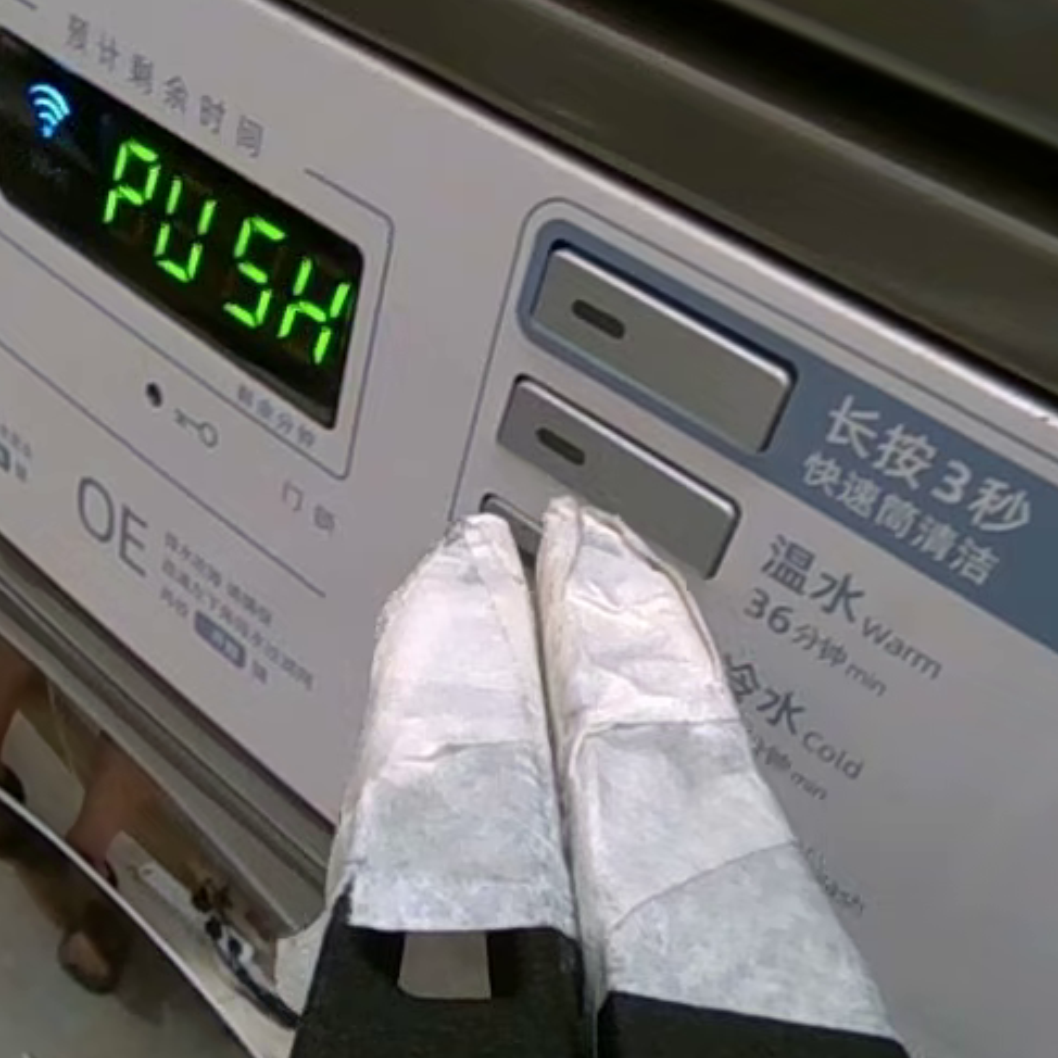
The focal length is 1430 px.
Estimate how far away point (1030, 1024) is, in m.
0.149
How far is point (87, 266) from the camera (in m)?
0.200
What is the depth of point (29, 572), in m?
0.244
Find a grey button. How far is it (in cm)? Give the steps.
Pixel: (613, 472)
Opposite edges: (504, 413), (727, 547)
Apparent size = √((727 - 504)² + (547 - 413)²) = 260 px
Actual size ≈ 2.7 cm
Depth = focal length × actual size / apparent size = 1430 × 2.7 / 260 = 14.9 cm
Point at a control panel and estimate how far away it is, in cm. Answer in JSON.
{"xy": [754, 544], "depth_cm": 14.3}
